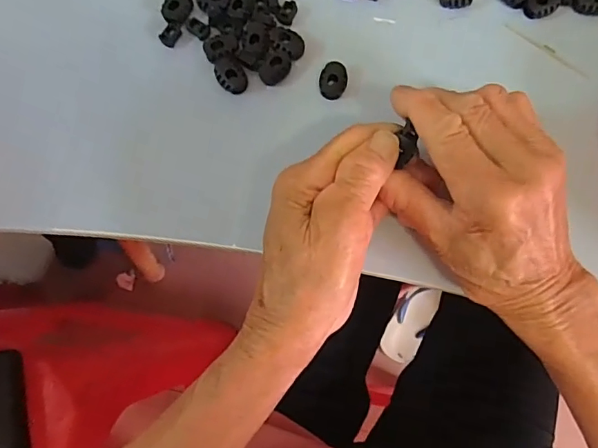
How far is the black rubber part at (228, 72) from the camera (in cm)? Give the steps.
Edge pixels: (231, 56), (231, 93)
Physical size ≈ 2.3 cm
Apparent size = 93 − 56 = 37 px
Focal length ≈ 500 px
Depth = focal length × physical size ÷ apparent size = 500 × 2.3 ÷ 37 = 31.1 cm
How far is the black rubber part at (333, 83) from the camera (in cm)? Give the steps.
Edge pixels: (333, 61), (333, 100)
Physical size ≈ 2.4 cm
Apparent size = 100 − 61 = 39 px
Depth = focal length × physical size ÷ apparent size = 500 × 2.4 ÷ 39 = 30.8 cm
